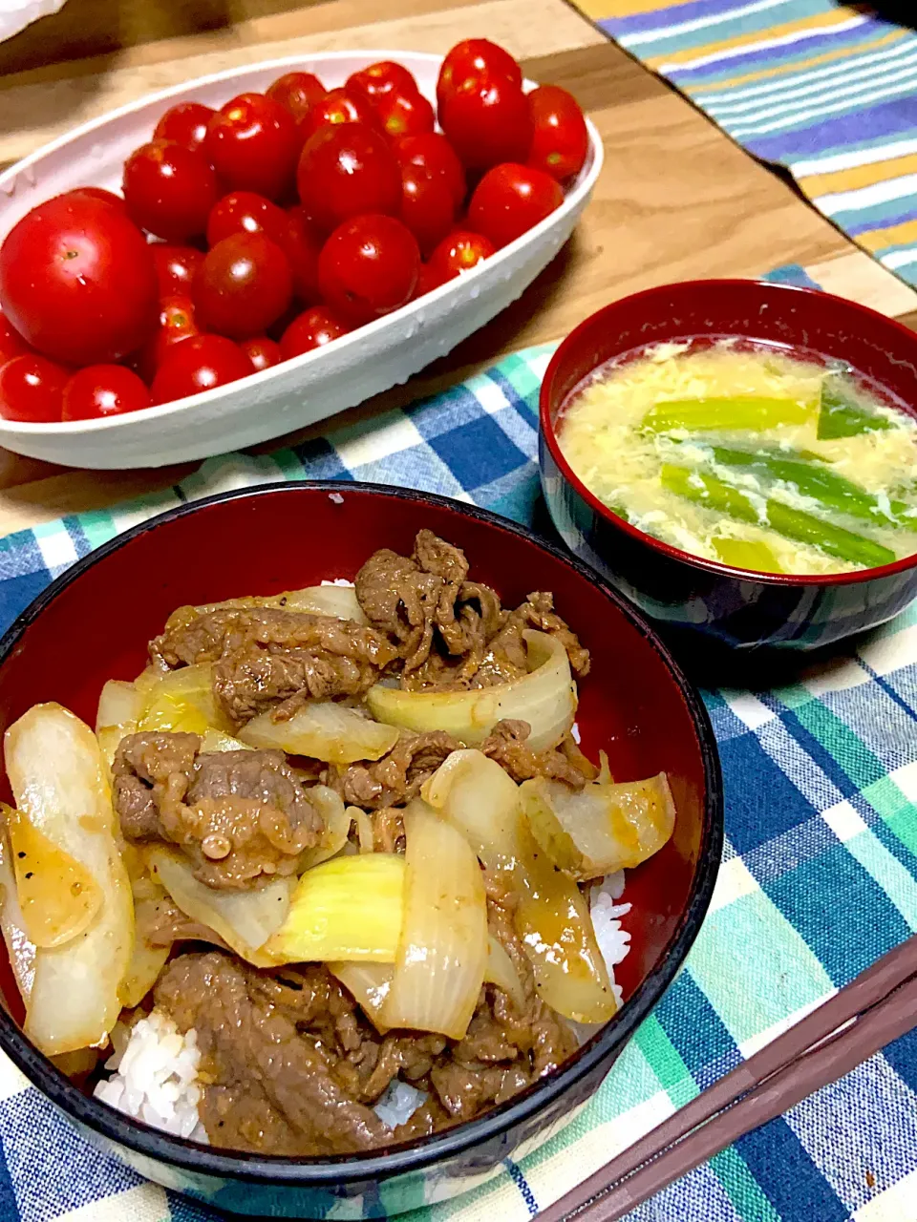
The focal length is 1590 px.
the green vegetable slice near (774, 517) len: 6.0 cm
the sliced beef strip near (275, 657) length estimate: 5.0 cm
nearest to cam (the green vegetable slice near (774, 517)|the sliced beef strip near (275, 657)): the sliced beef strip
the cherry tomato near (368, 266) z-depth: 41.2 cm
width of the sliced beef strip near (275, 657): 2.2 cm
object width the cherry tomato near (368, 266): 2.6 cm
